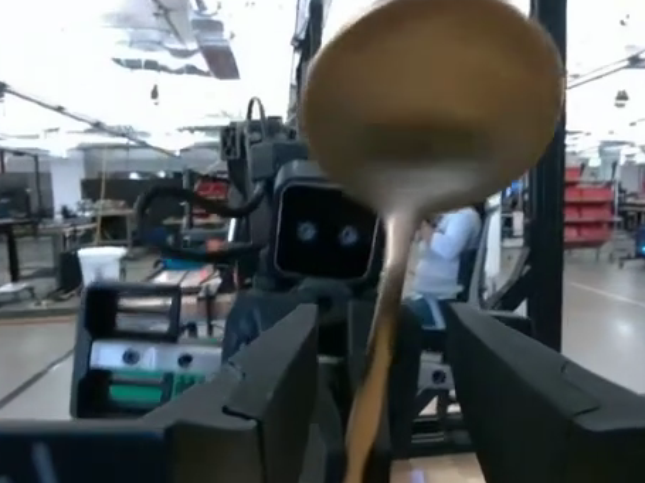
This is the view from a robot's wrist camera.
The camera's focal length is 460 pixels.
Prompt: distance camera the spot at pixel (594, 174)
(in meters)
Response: 5.105 m

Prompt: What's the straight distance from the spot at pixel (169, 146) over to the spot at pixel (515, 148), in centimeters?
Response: 561.2 cm

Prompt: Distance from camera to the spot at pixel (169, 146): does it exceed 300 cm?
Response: Yes

